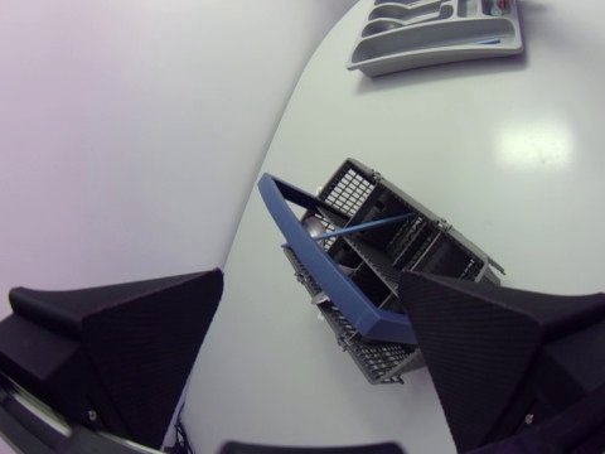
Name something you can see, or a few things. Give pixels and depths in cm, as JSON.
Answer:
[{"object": "basket", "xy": [405, 257], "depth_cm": 32.5}]

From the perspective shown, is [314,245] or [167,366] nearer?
[167,366]

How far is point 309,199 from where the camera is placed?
0.348 metres

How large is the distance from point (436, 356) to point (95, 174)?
684 millimetres

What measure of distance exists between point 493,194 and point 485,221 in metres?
0.036

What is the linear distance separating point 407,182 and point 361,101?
239mm

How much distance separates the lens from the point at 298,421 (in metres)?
0.407

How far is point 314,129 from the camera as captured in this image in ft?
2.071

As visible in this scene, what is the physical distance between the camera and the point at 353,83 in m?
0.581

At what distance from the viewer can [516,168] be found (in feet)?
0.931

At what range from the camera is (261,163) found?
2.540 ft

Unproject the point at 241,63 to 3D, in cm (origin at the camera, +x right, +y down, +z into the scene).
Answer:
(-17.2, -44.4, 68.0)

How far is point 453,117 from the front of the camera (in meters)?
0.372

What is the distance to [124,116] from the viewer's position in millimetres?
527

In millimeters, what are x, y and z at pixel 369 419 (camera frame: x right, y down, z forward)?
(90, 269, 324)

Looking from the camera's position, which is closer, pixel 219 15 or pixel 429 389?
pixel 429 389

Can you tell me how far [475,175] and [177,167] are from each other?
622mm

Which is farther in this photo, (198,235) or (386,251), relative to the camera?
(198,235)
